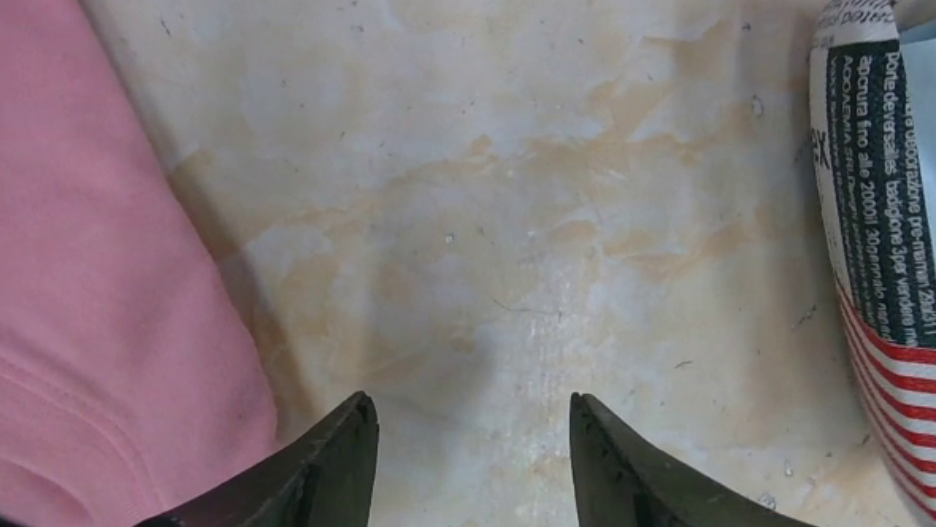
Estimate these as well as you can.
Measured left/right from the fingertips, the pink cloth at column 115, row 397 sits three inches left.
